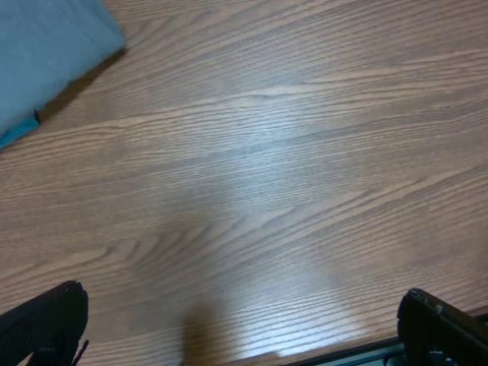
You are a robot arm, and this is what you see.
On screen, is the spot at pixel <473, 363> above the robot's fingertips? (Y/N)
N.

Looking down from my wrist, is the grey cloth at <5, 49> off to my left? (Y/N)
Y

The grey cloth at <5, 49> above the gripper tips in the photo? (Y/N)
Y.

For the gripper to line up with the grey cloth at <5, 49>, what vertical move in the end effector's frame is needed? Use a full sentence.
In the tool frame, the up-or-down offset from the tool line to the grey cloth at <5, 49> is 47 millimeters up.

